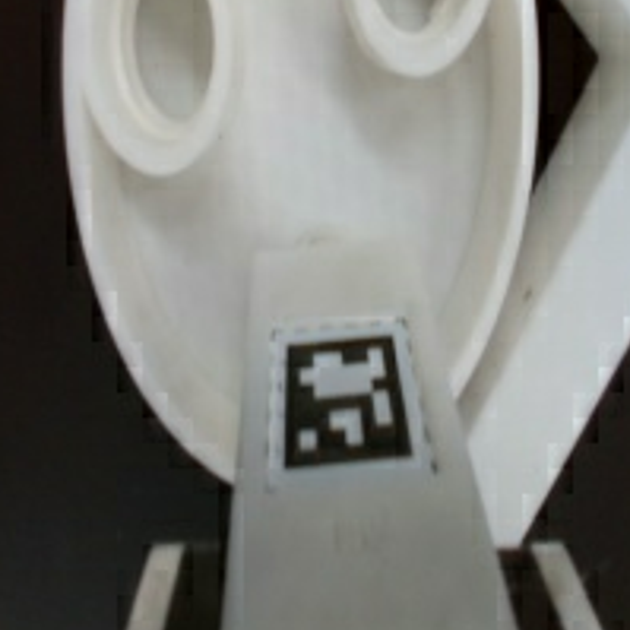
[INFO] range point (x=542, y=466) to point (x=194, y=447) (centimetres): 8
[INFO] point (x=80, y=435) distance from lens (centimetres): 16
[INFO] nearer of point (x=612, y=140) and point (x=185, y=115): point (x=612, y=140)
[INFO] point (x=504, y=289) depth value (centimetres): 12
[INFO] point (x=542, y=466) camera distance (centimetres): 12
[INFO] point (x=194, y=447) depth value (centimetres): 13
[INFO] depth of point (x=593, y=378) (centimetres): 11
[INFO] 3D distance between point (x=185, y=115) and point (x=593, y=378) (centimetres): 11
